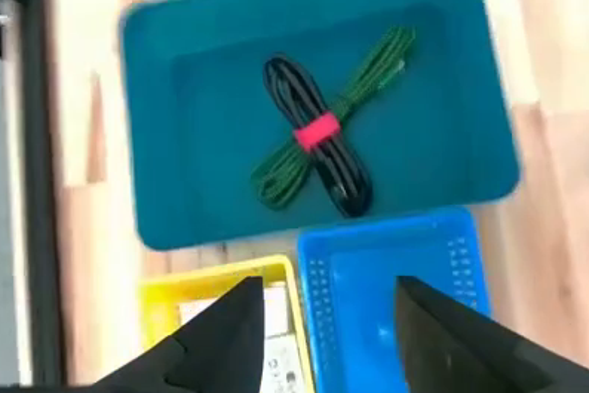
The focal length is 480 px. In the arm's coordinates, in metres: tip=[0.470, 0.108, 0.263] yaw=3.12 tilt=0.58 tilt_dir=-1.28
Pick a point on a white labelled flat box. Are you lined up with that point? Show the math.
White labelled flat box: at (285, 372)
Spot straight below the gripper: (373, 307)
Offset right in the image ≈ -0.060 m
Offset up in the image ≈ -0.044 m
Image right, in the arm's axes = (cos(yaw), sin(yaw)) = (cos(3.12), sin(3.12)) = (-1.000, 0.022)
Image up, in the arm's axes = (-sin(yaw), cos(yaw)) = (-0.022, -1.000)
Move = offset right × image right + offset up × image up = -0.060 × (-1.000, 0.022) + (-0.044) × (-0.022, -1.000) = (0.061, 0.043) m
New position = tip + move = (0.470, 0.108) + (0.061, 0.043) = (0.531, 0.151) m
Length of the move = √(0.061² + 0.043²) = 0.075 m
Lined up (within 0.02 m)? 0.075 ≥ 0.02, so no
